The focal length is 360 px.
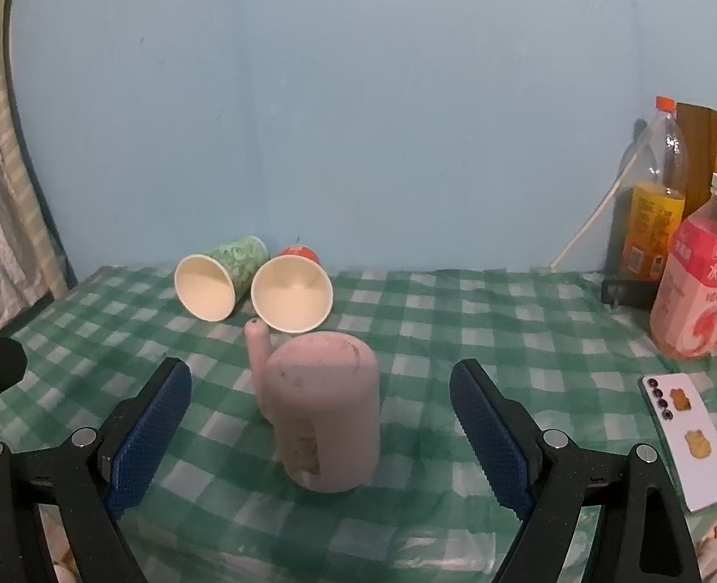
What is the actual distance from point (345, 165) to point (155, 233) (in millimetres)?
349

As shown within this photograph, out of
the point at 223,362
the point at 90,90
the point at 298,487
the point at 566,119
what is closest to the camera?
the point at 298,487

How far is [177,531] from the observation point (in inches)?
7.35

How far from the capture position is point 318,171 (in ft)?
1.529

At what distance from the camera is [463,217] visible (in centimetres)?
47.3

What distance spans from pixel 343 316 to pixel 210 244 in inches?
10.60

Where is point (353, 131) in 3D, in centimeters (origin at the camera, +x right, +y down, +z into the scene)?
(-0.3, -20.5, 43.4)

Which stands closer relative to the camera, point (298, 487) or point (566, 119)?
point (298, 487)

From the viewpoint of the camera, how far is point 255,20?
364 mm

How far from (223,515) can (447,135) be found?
46.4 cm

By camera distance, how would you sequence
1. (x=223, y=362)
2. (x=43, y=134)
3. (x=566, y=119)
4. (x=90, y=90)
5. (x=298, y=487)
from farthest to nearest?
(x=43, y=134) → (x=90, y=90) → (x=566, y=119) → (x=223, y=362) → (x=298, y=487)

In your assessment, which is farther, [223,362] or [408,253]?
[408,253]

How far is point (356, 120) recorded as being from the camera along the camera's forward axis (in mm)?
426

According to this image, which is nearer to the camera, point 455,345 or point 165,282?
point 455,345

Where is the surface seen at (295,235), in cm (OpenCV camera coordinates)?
(-9.1, -8.2, 51.7)

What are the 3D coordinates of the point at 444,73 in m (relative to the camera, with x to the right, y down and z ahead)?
(0.114, -0.267, 0.382)

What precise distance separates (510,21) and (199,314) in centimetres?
55.0

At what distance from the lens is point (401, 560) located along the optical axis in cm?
17.8

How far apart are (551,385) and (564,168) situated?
0.297m

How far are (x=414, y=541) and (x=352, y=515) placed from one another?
4.6 centimetres

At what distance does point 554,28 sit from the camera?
32.3cm

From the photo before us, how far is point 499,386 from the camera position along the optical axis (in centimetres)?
30.8

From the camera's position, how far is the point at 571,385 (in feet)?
0.965
